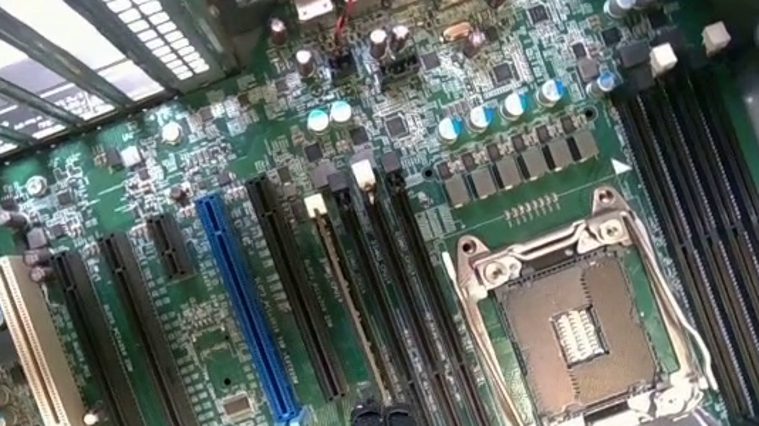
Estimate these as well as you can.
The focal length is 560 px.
Query: Determine the physical width of the empty processor socket. Give it in cm. Leave out the unit.
Result: 4.7
